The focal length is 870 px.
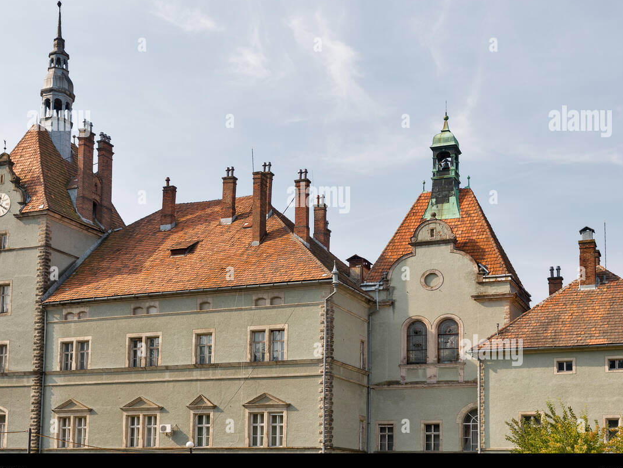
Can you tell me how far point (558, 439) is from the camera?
2875 centimetres

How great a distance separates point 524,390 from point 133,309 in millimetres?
18965

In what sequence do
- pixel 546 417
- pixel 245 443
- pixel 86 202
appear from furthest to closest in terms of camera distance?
pixel 86 202
pixel 245 443
pixel 546 417

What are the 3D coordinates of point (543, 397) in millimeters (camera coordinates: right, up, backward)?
(9314, -6559, -35119)

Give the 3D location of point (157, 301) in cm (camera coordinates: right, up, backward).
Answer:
(-742, -324, -4225)

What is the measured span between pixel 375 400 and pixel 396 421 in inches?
59.6

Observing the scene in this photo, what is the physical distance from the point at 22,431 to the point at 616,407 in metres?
27.8

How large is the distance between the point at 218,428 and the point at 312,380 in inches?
197

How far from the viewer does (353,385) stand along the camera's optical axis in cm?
4037

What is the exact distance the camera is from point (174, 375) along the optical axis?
40.8 metres

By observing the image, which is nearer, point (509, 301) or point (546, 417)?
point (546, 417)

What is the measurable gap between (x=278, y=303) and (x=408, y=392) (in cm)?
739

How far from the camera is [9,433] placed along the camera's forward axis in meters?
43.4

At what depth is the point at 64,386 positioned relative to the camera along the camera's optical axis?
141ft

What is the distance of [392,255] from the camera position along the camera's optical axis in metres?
44.2

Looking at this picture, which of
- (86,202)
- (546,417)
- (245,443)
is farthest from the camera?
(86,202)

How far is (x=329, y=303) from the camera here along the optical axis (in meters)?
38.7

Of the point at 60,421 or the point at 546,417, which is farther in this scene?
the point at 60,421

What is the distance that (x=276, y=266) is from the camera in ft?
134

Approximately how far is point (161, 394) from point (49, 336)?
7251mm

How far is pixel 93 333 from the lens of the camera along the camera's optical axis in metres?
43.1

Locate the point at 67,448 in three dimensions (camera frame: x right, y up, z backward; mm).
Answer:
(-11702, -10245, -42013)

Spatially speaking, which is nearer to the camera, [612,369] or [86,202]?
[612,369]
